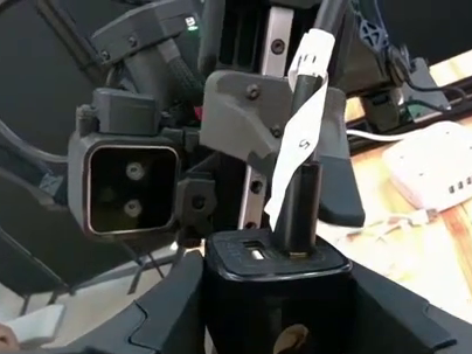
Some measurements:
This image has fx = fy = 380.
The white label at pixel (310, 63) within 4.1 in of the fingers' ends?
Yes.
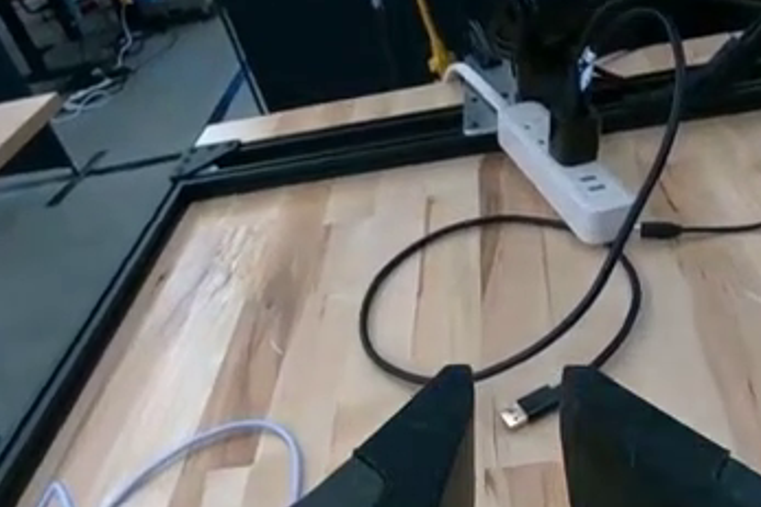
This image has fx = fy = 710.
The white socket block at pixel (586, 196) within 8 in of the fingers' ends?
No.
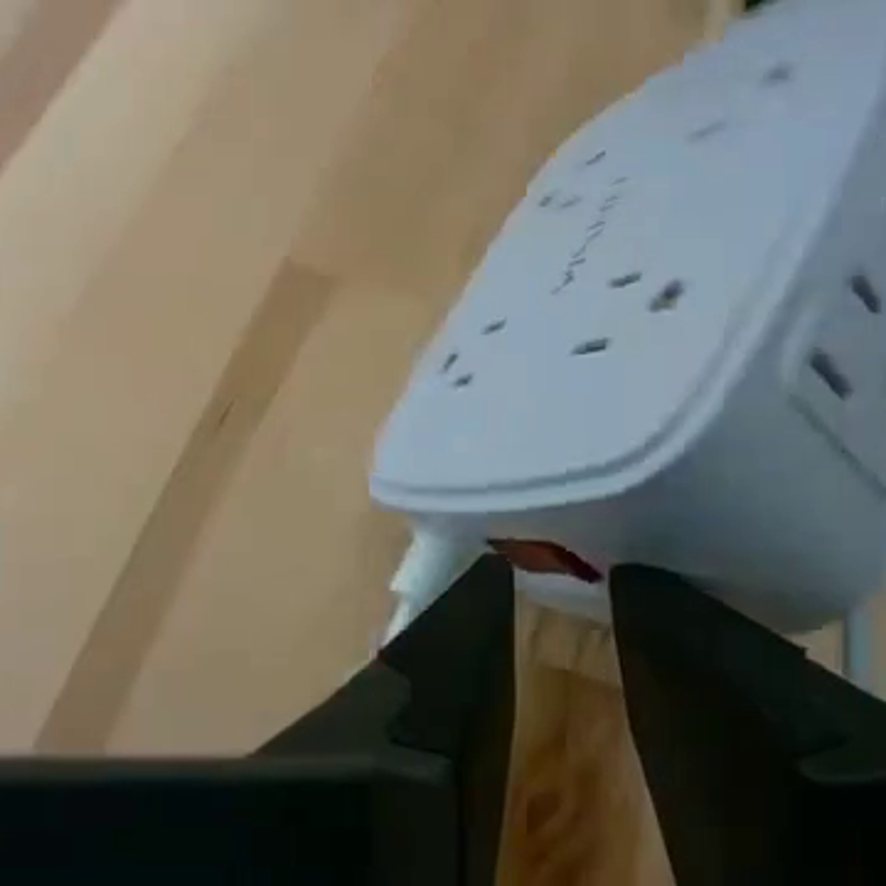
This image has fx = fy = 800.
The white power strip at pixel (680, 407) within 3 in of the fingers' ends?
Yes.
